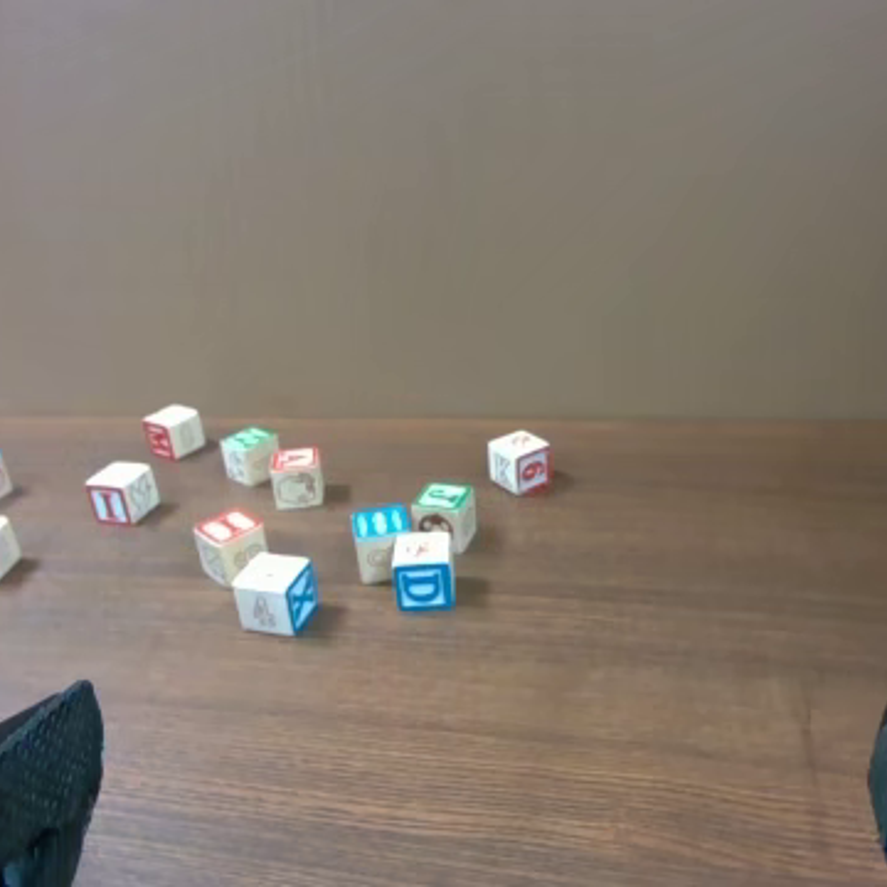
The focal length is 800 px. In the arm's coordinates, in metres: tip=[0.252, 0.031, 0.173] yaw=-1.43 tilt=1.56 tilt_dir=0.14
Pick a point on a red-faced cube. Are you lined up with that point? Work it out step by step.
Red-faced cube: at (521, 452)
Where the gripper would land if lowered vertically: below the image
Offset right in the image: about 0.011 m
Offset up in the image: about 0.388 m
Image right, in the arm's axes = (cos(yaw), sin(yaw)) = (cos(-1.43), sin(-1.43)) = (0.140, -0.990)
Image up, in the arm's axes = (-sin(yaw), cos(yaw)) = (0.990, 0.140)
Move = offset right * image right + offset up * image up = 0.011 * (0.140, -0.990) + 0.388 * (0.990, 0.140) = (0.386, 0.043) m
New position = tip + move = (0.252, 0.031) + (0.386, 0.043) = (0.638, 0.074) m
Distance to move = sqrt(0.386^2 + 0.043^2) = 0.388 m
Lined up (within 0.02 m)? 0.388 >= 0.02, so no
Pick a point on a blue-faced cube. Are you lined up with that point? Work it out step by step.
Blue-faced cube: at (274, 587)
Where the gripper would land if lowered vertically: below the image
Offset right in the image: about -0.115 m
Offset up in the image: about 0.255 m
Image right, in the arm's axes = (cos(yaw), sin(yaw)) = (cos(-1.43), sin(-1.43)) = (0.140, -0.990)
Image up, in the arm's axes = (-sin(yaw), cos(yaw)) = (0.990, 0.140)
Move = offset right * image right + offset up * image up = -0.115 * (0.140, -0.990) + 0.255 * (0.990, 0.140) = (0.236, 0.150) m
New position = tip + move = (0.252, 0.031) + (0.236, 0.150) = (0.488, 0.181) m
Distance to move = sqrt(0.236^2 + 0.150^2) = 0.280 m
Lined up (within 0.02 m)? 0.280 >= 0.02, so no
